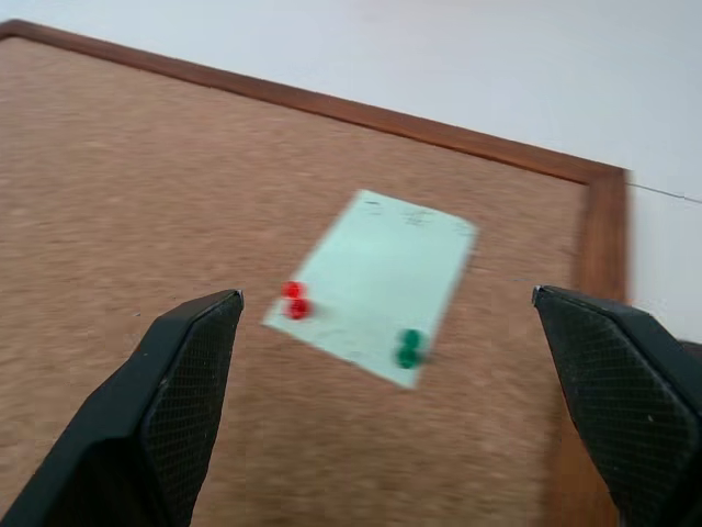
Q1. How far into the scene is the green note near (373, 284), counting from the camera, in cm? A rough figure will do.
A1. 15 cm

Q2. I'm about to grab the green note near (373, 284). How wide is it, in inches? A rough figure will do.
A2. 2 in

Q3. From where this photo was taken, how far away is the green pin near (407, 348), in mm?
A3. 130 mm

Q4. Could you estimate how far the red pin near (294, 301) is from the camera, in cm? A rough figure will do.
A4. 13 cm

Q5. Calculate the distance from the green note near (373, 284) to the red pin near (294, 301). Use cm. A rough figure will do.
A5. 3 cm

